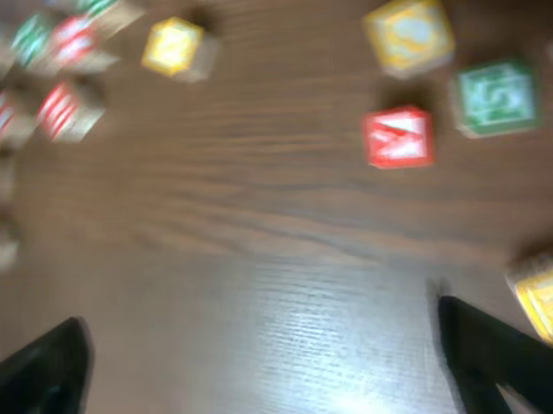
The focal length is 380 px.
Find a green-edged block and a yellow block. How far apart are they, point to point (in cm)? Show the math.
Green-edged block: at (496, 87), depth ≈ 18.9 cm
Yellow block: at (176, 36), depth ≈ 25.8 cm
Offset in the image plane ≈ 18.4 cm
Depth offset = 25.8 - 18.9 = 6.9 cm
Total distance = sqrt(offset in the image plane^2 + depth offset^2) = sqrt(18.4^2 + 6.9^2) = 19.7 cm
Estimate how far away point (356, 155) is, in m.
0.249
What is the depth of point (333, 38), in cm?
24.8
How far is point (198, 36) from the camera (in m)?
0.259
